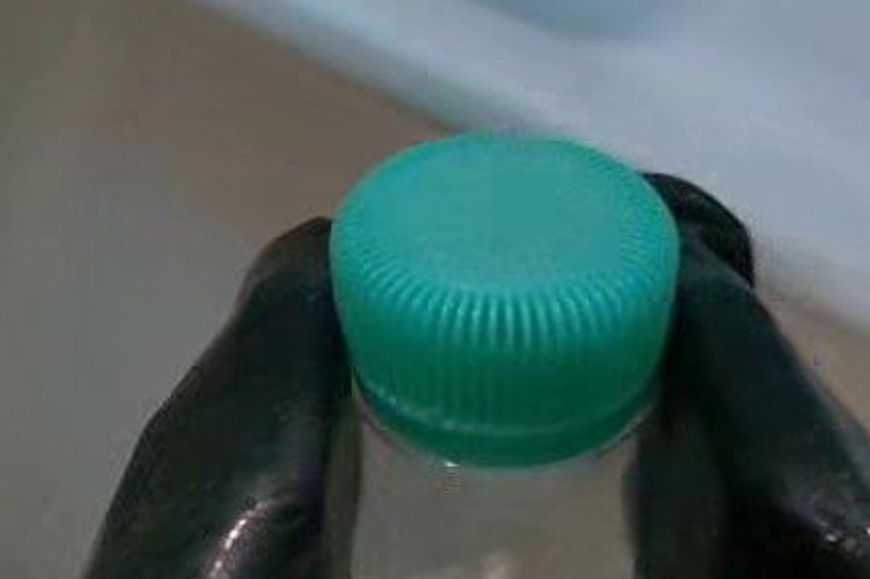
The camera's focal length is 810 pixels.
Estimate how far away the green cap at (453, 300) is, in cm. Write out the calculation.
True span ≈ 2.8 cm
Opposite edges: (336, 300), (672, 300)
Span in the image = 672 - 336 = 336 px
Depth = focal length * true span / span in the image = 810 * 2.8 / 336 = 6.8 cm
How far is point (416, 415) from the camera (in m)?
0.068
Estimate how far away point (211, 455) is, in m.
0.060
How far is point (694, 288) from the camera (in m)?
0.071
